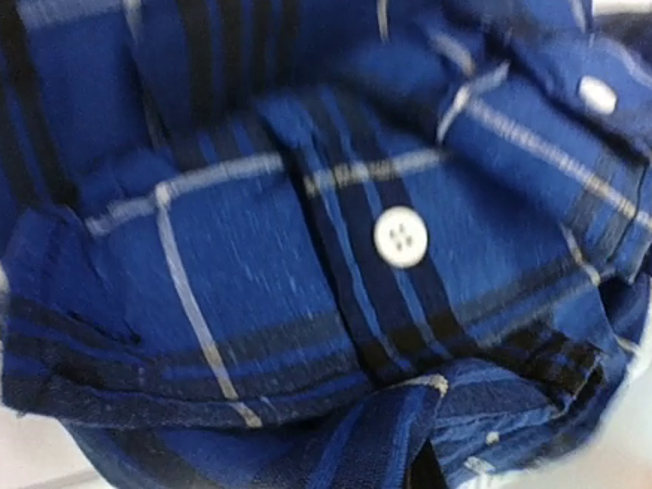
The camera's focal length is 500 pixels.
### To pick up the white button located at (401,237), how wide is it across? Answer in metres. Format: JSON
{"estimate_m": 0.012}

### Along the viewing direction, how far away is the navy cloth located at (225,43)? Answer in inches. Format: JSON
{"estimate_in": 4.8}

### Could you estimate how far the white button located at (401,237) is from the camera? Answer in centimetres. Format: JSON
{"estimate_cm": 10.5}

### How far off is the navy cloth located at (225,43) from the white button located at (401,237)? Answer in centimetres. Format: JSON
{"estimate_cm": 6.8}

